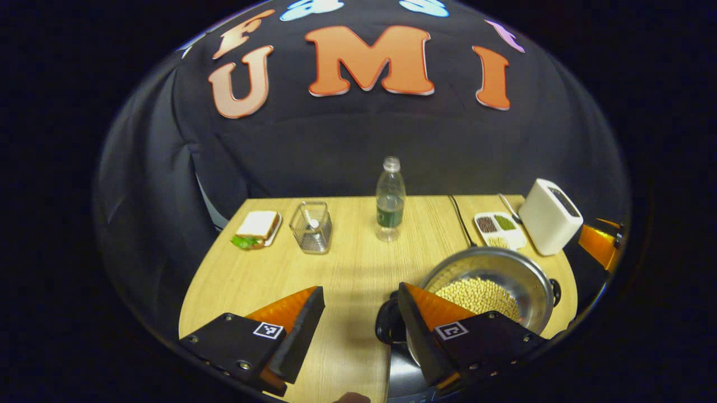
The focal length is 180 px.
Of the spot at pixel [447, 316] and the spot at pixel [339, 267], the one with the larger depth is the spot at pixel [339, 267].
